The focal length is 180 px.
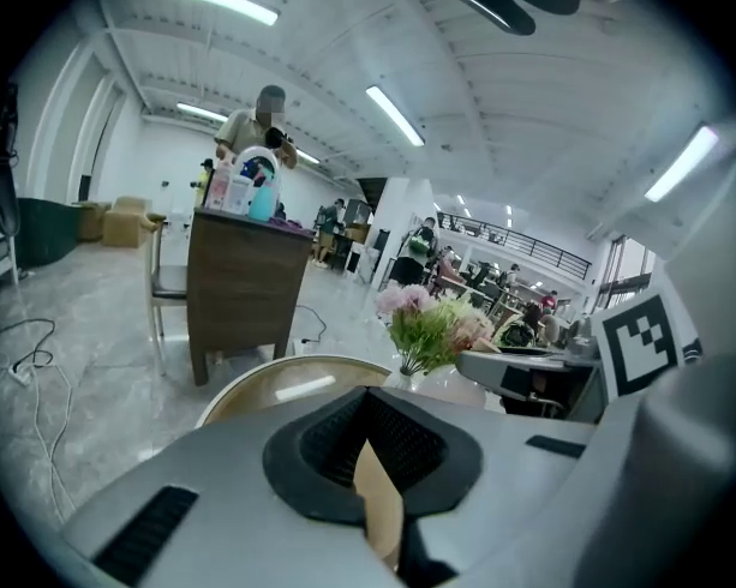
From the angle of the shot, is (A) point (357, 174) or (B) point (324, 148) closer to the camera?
(B) point (324, 148)

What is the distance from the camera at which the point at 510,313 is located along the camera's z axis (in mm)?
2114

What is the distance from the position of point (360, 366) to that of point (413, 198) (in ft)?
12.62

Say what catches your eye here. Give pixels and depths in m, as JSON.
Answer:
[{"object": "wooden cabinet", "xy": [245, 286], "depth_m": 0.615}]

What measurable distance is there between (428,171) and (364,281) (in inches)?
105.77

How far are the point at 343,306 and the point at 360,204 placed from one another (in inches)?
136.85

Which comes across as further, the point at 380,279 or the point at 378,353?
the point at 380,279

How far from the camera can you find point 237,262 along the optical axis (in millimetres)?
555

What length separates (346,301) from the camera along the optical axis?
2.40 m

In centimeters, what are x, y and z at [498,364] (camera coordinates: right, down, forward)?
(10.9, 5.8, 12.7)

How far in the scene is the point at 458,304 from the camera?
0.926 feet

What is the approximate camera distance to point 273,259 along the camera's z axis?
656 millimetres

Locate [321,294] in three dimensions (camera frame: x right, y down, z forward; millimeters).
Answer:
(-610, 7, 2319)

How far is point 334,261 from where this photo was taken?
4298mm

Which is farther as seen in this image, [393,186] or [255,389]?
[393,186]

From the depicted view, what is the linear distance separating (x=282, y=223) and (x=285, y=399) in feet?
1.98

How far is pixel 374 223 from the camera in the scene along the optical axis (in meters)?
4.19

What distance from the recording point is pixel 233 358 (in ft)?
2.73
